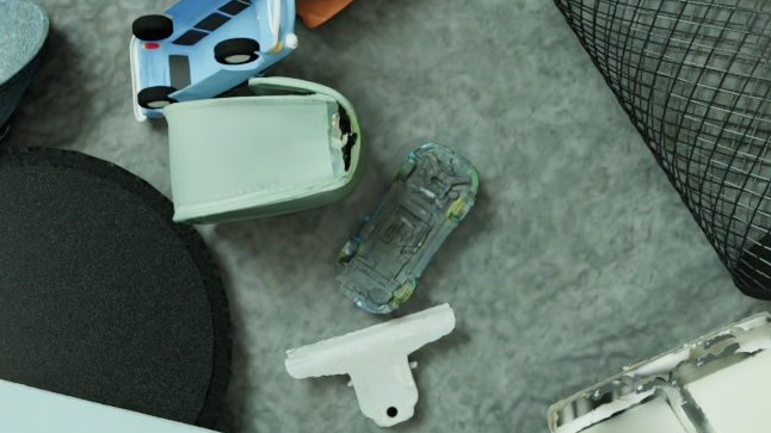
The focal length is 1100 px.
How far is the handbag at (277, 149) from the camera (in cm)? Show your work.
Endpoints: (168, 149), (366, 149)
Actual size ~ 10.8 cm
Apparent size = 366 - 168 = 198 px
Distance = focal length * actual size / apparent size = 1100 * 10.8 / 198 = 60.0 cm
